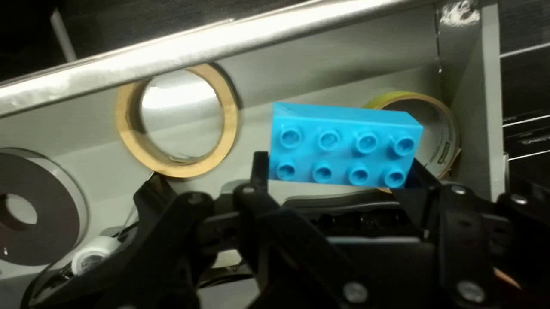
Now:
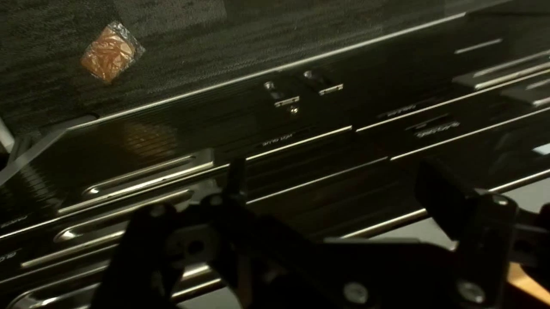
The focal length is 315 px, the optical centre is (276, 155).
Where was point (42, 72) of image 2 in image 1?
hidden
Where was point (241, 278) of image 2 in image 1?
on the gripper
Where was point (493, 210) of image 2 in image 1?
on the gripper
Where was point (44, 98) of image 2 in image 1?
hidden
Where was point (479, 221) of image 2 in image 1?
on the gripper
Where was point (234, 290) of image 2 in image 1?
on the gripper
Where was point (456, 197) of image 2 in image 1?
on the gripper
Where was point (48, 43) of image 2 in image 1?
hidden
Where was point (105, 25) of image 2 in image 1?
hidden
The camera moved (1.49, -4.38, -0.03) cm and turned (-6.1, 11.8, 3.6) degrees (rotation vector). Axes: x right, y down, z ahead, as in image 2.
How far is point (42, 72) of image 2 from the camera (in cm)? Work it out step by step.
In image 1: hidden, so can't triangulate
Estimated depth ≈ 103.1 cm
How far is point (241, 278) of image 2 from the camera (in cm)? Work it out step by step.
In image 1: it moves with the camera, so can't triangulate
Estimated depth ≈ 10.0 cm
